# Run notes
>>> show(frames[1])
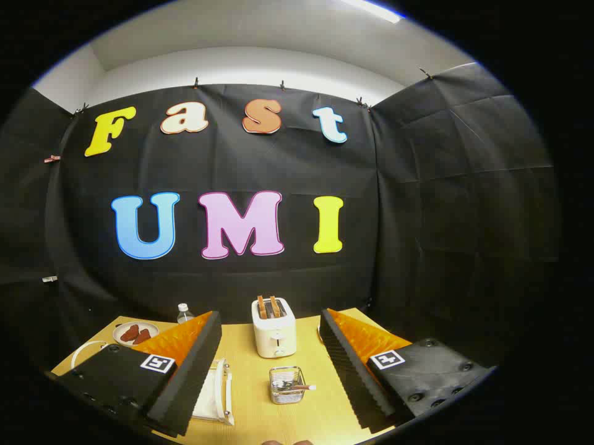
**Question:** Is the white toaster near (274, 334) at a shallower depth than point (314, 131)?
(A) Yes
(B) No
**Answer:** (A)

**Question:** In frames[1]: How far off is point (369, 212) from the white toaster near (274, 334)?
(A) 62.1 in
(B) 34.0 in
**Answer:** (B)

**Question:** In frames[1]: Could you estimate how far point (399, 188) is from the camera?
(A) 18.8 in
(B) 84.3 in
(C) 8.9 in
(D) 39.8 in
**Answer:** (D)

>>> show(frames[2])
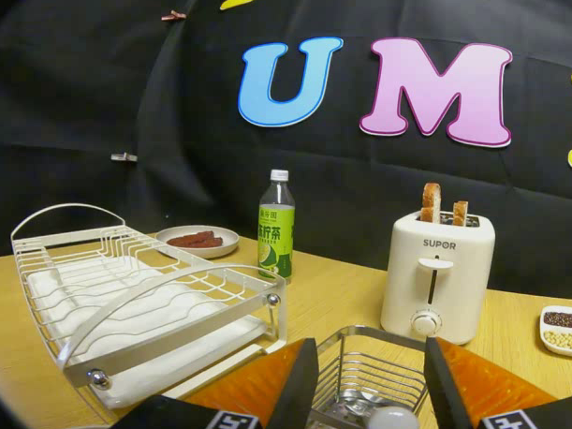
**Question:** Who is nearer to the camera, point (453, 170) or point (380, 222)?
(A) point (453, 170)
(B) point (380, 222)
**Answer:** (A)

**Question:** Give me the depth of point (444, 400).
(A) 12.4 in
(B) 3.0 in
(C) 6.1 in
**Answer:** (B)

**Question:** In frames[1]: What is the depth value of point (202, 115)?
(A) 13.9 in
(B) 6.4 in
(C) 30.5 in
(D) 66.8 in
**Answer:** (C)

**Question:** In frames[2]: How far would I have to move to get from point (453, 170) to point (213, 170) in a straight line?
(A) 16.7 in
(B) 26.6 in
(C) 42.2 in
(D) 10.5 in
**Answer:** (B)

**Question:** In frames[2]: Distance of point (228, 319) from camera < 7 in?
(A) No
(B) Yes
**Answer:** (A)

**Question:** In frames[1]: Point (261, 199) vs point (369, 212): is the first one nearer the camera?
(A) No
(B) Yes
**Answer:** (B)

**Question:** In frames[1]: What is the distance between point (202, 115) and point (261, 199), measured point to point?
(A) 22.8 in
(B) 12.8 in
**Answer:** (A)

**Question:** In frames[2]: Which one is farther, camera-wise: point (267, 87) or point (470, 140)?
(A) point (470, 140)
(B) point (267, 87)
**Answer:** (B)

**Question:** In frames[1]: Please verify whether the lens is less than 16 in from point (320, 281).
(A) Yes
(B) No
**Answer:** (B)

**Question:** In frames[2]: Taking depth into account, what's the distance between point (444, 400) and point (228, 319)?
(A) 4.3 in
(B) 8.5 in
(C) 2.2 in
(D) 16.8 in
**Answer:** (B)

